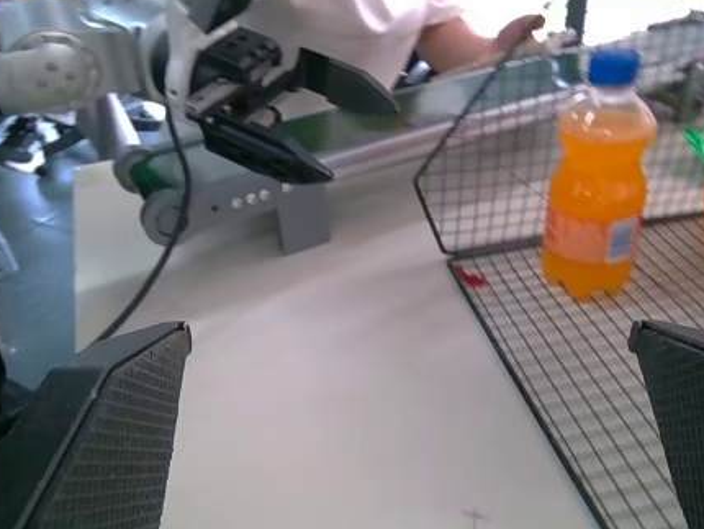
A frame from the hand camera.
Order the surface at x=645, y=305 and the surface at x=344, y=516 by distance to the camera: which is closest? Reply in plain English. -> Of the surface at x=645, y=305 and the surface at x=344, y=516, the lower depth value goes to the surface at x=344, y=516.
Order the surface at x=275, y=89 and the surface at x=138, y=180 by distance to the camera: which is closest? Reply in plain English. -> Of the surface at x=275, y=89 and the surface at x=138, y=180, the lower depth value goes to the surface at x=275, y=89.
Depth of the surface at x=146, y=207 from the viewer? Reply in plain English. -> The surface at x=146, y=207 lies at roughly 44.4 cm from the camera.
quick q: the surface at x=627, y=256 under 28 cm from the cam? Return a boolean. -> False
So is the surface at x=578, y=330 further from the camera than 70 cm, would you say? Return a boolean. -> False
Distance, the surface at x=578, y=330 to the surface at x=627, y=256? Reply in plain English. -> The distance of the surface at x=578, y=330 from the surface at x=627, y=256 is about 5.8 cm.
